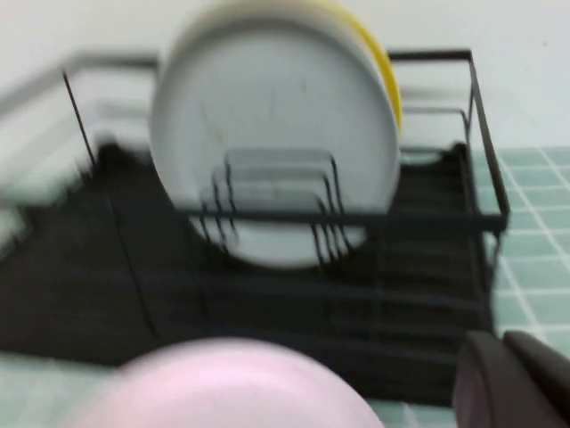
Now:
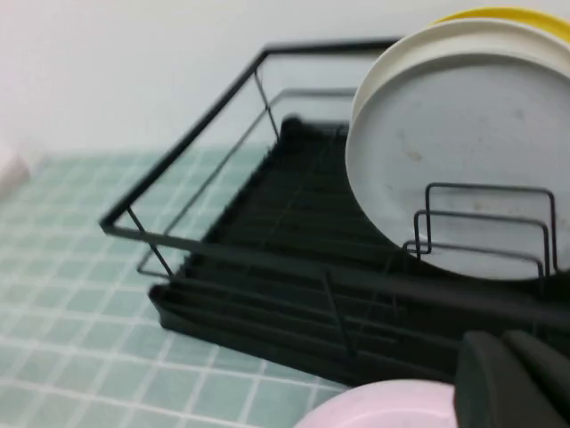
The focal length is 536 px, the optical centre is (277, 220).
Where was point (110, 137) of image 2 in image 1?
out of view
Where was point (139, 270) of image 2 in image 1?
out of view
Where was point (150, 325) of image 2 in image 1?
out of view
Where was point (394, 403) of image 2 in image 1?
[192, 369]
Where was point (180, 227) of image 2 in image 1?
out of view
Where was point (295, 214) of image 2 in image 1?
[104, 224]
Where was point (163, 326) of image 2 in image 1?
out of view
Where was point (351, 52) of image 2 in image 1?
hidden
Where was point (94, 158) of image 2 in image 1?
out of view
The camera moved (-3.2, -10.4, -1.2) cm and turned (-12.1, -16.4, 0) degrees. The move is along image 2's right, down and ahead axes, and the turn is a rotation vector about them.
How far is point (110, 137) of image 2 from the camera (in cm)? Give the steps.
In image 1: out of view, so can't triangulate
Estimated depth: about 80.9 cm
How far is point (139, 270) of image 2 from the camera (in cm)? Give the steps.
In image 1: out of view, so can't triangulate
Estimated depth: about 56.0 cm
